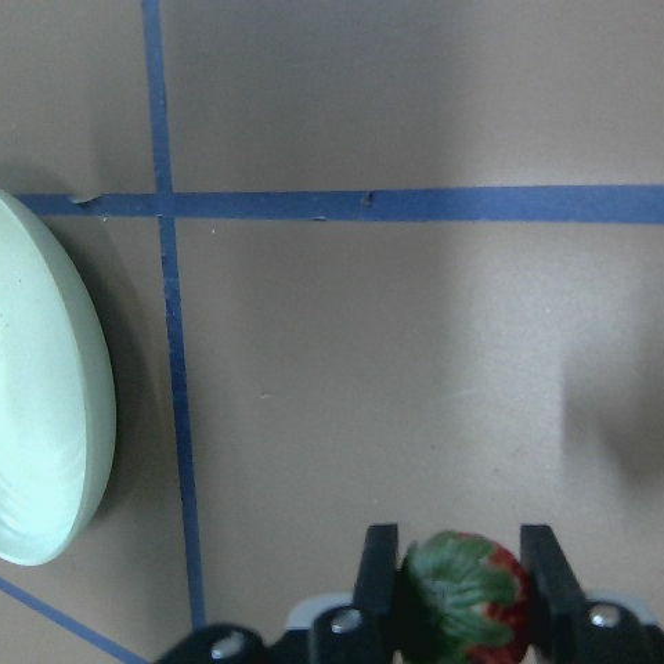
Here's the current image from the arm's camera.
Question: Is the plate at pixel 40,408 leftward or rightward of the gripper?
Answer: left

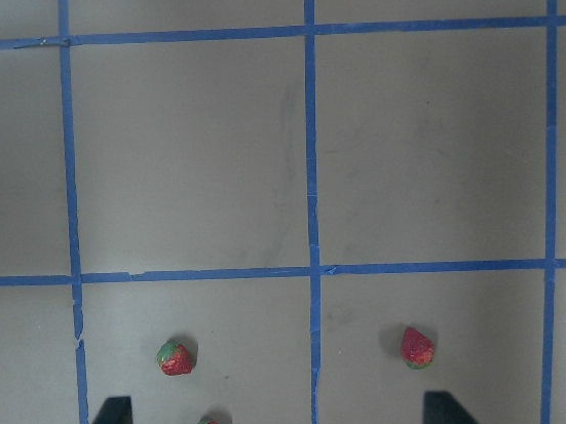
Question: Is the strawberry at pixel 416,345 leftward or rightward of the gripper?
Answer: right

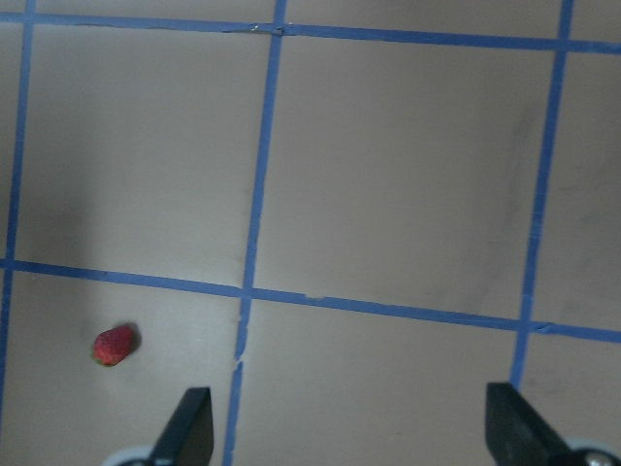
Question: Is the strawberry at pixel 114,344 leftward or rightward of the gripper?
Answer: left

